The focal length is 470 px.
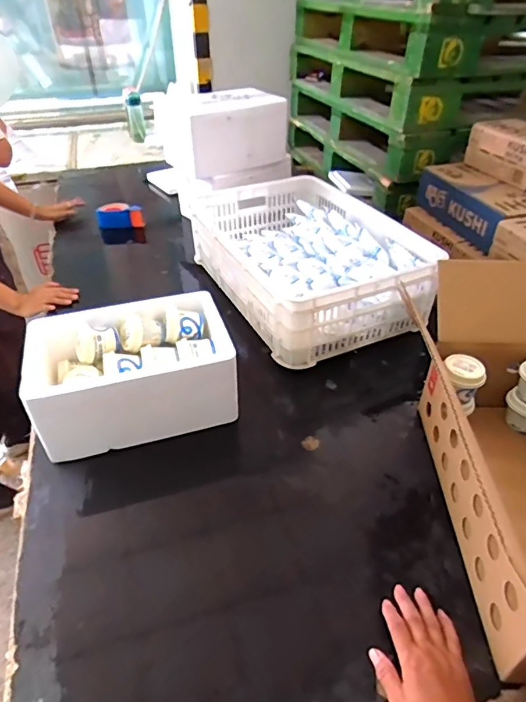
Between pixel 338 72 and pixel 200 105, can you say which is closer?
pixel 200 105

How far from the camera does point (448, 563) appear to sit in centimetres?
65.5

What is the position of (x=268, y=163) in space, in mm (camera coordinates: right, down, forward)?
(17, -576, 1431)

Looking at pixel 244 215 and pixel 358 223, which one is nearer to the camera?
pixel 358 223

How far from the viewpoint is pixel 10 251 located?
70.06 inches

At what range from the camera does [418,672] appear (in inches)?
20.43

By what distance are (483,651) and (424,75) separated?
140.9cm

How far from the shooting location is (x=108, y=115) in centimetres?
253.9

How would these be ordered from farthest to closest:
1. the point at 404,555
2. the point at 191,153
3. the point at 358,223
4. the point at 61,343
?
1. the point at 191,153
2. the point at 358,223
3. the point at 61,343
4. the point at 404,555

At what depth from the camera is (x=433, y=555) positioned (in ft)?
2.188

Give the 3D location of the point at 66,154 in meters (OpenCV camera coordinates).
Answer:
(-0.891, -0.888, 2.104)

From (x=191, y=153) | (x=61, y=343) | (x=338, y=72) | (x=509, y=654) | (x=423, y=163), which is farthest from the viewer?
(x=338, y=72)

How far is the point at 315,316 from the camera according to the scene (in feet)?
2.955

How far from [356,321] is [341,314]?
5.7 cm

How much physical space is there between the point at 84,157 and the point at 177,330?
161.7 cm

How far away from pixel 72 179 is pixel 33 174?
6.58 inches

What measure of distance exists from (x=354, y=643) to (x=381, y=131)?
146.0cm

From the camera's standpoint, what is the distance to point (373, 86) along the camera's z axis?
1544mm

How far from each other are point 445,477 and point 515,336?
1.207ft

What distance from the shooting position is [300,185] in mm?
1320

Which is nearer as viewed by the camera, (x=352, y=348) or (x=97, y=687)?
(x=97, y=687)

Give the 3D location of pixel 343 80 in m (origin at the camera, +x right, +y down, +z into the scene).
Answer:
(0.289, -0.977, 1.678)

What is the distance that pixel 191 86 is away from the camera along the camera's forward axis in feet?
7.181
